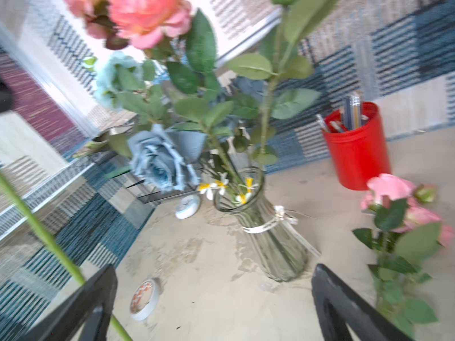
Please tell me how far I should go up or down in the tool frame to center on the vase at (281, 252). down: 20.5 cm
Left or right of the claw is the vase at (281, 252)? right
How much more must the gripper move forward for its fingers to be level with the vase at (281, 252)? 19.5 cm
